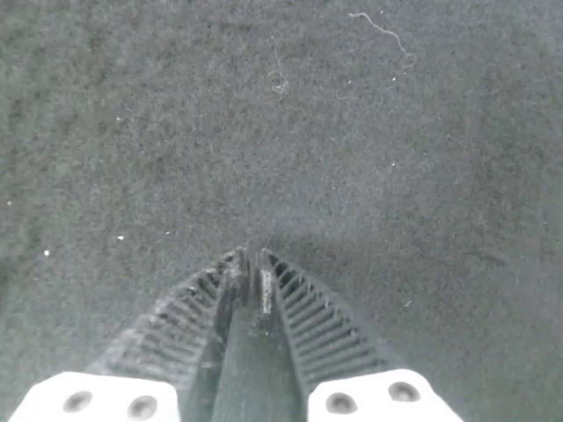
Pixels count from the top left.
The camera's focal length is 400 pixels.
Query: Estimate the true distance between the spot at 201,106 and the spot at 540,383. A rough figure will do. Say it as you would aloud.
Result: one hundred seventy-two millimetres
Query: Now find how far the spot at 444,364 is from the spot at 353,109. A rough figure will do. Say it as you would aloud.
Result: one hundred six millimetres
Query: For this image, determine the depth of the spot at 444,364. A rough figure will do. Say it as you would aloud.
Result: one hundred fifty-five millimetres
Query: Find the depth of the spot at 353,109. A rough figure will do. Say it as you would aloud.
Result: one hundred fifty-seven millimetres
